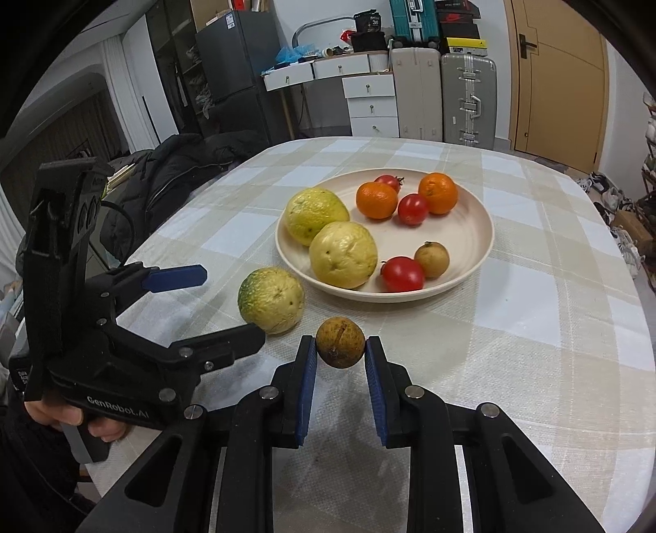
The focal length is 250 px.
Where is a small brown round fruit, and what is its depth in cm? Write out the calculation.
Location: (340, 339)
Endpoints: (321, 324), (358, 360)
Size in the image = sqrt((358 - 321)**2 + (360 - 324)**2) = 52 px
Actual size ~ 2.5 cm
Depth = focal length * actual size / size in the image = 250 * 2.5 / 52 = 12.0 cm
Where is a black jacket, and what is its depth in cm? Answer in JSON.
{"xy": [185, 161], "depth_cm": 62.4}
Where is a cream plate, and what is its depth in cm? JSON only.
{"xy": [465, 230], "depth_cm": 21.5}
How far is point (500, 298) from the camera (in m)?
0.165
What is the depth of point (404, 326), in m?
0.165
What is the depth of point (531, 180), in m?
0.289
